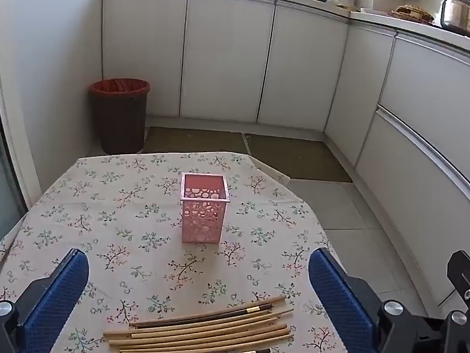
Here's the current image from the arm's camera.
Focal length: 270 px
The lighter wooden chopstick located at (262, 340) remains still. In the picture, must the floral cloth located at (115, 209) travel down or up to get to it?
down

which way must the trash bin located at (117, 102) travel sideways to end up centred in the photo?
right

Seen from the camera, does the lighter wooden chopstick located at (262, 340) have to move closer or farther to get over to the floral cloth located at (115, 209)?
farther

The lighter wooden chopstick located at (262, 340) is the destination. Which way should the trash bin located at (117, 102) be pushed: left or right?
right

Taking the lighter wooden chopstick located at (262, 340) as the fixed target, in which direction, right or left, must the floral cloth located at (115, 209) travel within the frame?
right

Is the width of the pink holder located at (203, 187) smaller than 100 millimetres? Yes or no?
Yes

